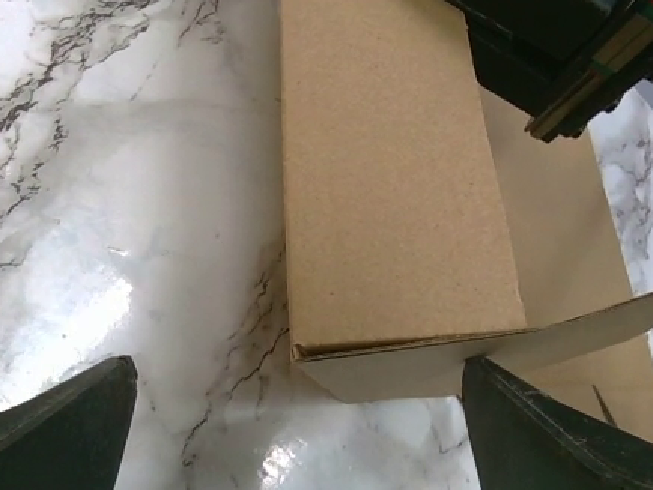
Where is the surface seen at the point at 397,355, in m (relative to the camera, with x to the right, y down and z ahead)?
(0.016, 0.025, 0.130)

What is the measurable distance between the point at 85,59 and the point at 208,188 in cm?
6.2

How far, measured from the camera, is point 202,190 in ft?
0.697

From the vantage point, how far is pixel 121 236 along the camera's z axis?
188mm

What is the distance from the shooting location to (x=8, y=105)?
18.8cm

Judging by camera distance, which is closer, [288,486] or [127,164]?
[288,486]

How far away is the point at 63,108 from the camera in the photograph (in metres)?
0.198

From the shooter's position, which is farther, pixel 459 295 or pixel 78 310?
pixel 78 310

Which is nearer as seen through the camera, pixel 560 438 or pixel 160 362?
pixel 560 438

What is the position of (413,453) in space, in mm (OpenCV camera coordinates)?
(32, 76, 209)

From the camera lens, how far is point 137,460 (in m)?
0.160

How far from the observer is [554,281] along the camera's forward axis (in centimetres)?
29.0

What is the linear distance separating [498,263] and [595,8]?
0.066 meters

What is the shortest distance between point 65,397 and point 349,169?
7.8 centimetres

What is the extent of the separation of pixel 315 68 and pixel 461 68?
0.122 feet

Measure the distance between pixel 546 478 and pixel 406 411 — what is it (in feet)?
0.413

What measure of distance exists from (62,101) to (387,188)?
0.406 feet

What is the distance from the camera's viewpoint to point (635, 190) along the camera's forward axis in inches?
15.27

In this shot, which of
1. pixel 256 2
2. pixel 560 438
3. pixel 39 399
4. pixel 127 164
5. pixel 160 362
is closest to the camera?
pixel 560 438

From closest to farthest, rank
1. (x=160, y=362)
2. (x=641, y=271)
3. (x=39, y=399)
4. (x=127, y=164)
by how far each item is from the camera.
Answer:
(x=39, y=399) < (x=160, y=362) < (x=127, y=164) < (x=641, y=271)

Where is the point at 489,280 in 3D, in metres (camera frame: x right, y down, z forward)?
(0.036, 0.008, 0.130)

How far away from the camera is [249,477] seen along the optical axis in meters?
0.174

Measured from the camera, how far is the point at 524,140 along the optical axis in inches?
12.99
